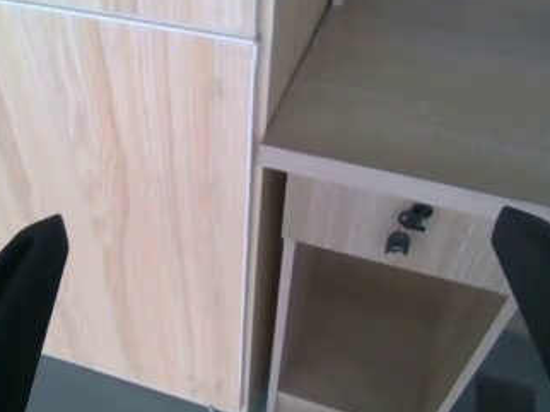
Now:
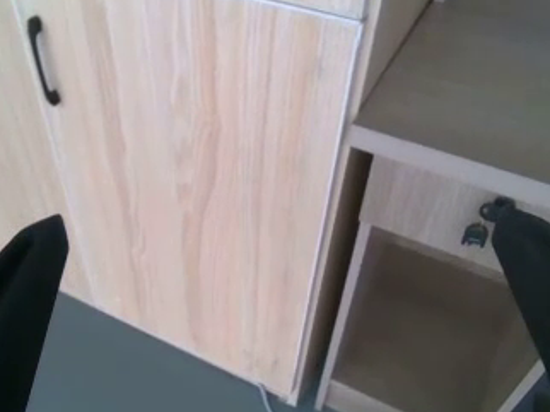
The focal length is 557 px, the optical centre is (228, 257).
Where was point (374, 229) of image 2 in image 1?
[299, 245]
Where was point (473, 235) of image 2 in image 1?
[396, 243]
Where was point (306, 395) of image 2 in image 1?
[256, 410]
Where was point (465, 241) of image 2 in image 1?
[389, 250]
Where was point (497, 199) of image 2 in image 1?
[414, 206]
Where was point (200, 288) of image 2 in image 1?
[132, 319]
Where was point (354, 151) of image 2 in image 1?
[267, 171]
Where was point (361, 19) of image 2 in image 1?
[255, 38]
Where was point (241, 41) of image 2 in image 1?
[134, 69]
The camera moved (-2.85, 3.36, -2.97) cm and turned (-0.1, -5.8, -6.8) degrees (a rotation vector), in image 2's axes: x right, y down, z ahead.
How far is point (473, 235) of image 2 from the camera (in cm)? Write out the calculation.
In image 1: (396, 243)
Lens distortion: small
Corrected for the turn = (396, 243) rotated by (0.1, 5.8, 6.8) degrees = (460, 266)
Shift in y = 266 - 235 = 31 px
Pixels from centre = 266 - 257 = 9 px
Depth = (focal length * move down - pixels from centre * move ahead) / shift = (557 * 3.36 - 9 * (-2.97)) / 31 = (1871.52 - (-26.73)) / 31 = 1898.25 / 31 = 61.2 cm
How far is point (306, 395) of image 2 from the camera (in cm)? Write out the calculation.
In image 1: (256, 410)
Lens distortion: small
Corrected for the turn = (256, 410) rotated by (0.1, 5.8, 6.8) degrees = (294, 416)
Shift in y = 416 - 395 = 21 px
Pixels from centre = 416 - 257 = 159 px
Depth = (focal length * move down - pixels from centre * move ahead) / shift = (557 * 3.36 - 159 * (-2.97)) / 21 = (1871.52 - (-472.23)) / 21 = 2343.75 / 21 = 111.6 cm
